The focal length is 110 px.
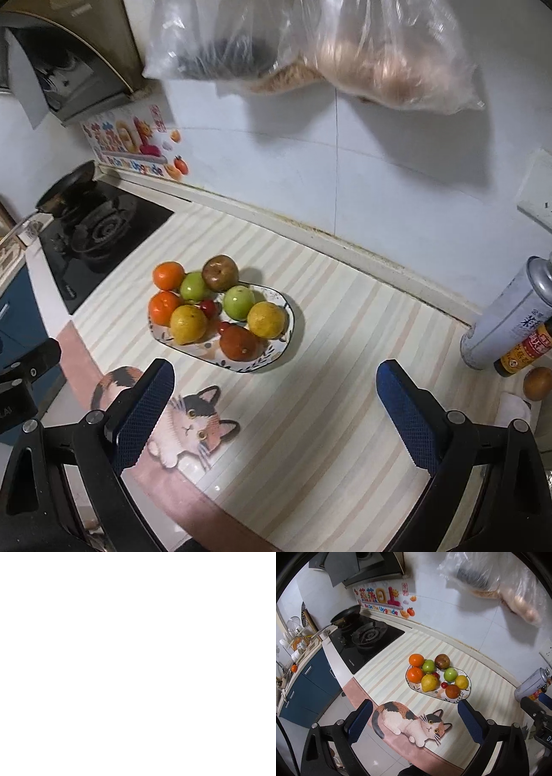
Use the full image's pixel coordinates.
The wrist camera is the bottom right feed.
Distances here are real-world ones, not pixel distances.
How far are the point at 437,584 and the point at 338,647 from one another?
732mm

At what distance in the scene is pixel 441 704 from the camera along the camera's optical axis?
38.0 cm

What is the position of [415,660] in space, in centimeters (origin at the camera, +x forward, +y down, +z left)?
(41.1, -3.5, -0.2)

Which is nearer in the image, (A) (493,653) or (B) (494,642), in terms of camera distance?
(B) (494,642)

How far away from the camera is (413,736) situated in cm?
31.8

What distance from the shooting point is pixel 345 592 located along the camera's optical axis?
0.688 m

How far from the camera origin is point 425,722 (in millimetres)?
346

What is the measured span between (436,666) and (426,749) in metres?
0.343

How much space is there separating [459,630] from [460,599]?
0.519 feet

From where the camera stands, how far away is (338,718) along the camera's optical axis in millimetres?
1025

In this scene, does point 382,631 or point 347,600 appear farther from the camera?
point 347,600

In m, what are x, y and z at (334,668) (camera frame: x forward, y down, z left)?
(0.512, -0.005, 0.489)

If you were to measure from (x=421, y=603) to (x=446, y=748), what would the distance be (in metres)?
0.657

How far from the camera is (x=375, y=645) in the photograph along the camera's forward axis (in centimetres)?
57.9

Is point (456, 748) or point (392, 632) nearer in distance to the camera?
point (456, 748)

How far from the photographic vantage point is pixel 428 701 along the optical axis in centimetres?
39.1

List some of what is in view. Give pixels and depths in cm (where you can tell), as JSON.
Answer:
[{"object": "gas stove", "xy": [367, 643], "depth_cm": 57.4}, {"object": "oval patterned plate", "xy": [463, 696]}, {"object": "red-orange fruit", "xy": [452, 691], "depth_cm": 34.8}, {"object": "black pan", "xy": [346, 614]}, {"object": "brown fruit", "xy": [442, 661], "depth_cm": 39.3}]

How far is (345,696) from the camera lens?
120.6cm
